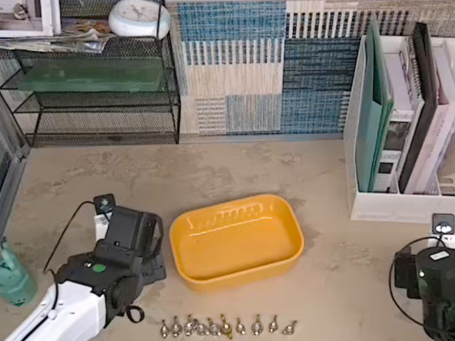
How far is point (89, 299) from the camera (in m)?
0.570
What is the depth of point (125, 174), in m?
1.168
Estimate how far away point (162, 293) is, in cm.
98.2
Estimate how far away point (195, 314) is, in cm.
94.2
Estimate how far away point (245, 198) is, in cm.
105.8
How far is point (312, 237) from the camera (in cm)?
106.2
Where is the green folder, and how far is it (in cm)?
(376, 110), 84.9 cm
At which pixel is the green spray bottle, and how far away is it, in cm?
(16, 286), 92.9 cm
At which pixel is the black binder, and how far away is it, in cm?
(420, 32), 97.0 cm
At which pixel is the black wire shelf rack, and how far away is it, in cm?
(54, 85), 93.9 cm
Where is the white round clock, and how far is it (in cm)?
(127, 16), 91.3 cm
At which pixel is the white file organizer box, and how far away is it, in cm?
(434, 126), 88.1 cm
